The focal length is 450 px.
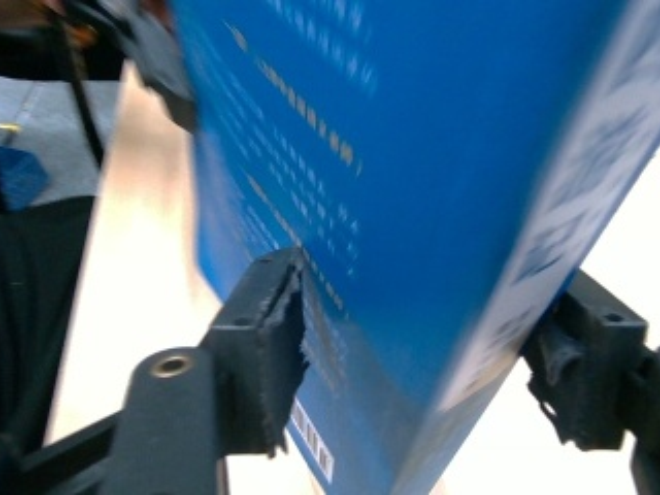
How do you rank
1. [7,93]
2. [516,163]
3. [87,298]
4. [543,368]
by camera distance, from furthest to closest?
[7,93], [87,298], [543,368], [516,163]

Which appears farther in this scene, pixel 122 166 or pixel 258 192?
pixel 122 166

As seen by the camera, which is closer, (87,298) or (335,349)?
(335,349)

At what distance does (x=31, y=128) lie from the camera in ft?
4.676

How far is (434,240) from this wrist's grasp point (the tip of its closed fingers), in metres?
0.037

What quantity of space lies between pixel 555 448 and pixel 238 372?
0.604 feet

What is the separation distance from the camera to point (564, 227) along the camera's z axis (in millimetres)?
68

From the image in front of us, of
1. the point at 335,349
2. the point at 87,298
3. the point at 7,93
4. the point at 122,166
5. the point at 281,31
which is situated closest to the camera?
the point at 281,31

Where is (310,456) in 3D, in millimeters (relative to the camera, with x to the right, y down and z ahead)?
(-7, 82, 176)

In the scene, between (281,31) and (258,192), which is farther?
(258,192)

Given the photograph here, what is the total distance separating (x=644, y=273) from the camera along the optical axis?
0.876ft

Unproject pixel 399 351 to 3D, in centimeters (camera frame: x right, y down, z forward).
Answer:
(1.5, 2.2, 9.6)

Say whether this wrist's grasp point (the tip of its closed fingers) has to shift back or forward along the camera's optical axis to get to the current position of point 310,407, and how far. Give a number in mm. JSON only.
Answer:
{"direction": "forward", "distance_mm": 47}

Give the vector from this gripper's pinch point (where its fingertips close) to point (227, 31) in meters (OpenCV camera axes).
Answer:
(-0.047, -0.067, 0.017)

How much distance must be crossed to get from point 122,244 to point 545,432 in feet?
0.827

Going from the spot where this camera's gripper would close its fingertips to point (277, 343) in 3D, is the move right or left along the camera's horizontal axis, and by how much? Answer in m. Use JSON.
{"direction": "left", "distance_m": 0.028}

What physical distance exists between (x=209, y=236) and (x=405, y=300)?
0.151m

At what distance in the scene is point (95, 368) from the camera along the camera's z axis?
8.77 inches

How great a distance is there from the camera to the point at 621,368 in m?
0.068

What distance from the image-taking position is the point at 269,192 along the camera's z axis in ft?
0.444

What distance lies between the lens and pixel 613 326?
66 millimetres

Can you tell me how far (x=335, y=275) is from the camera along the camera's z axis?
0.312ft

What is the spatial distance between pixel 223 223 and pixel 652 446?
16.3 cm

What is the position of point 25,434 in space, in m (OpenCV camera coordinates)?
(-0.162, 0.100, 0.255)

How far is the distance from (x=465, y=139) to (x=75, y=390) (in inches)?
8.61

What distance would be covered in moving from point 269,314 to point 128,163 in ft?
0.968

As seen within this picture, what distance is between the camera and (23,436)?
25.4cm
